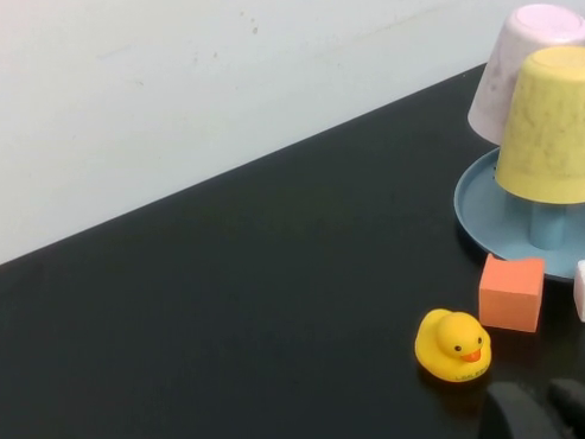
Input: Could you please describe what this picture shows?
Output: A dark tabletop against a white wall holds a small yellow rubber duck, an orange block, part of a whitish object at the right edge, and a blue stand with a pale pink cup and a yellow cup upside down on it, with a dark blurry shape in the bottom right corner.
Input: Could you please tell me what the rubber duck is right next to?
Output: The rubber duck is next to the orange block.
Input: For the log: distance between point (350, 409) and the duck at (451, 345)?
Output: 7 cm
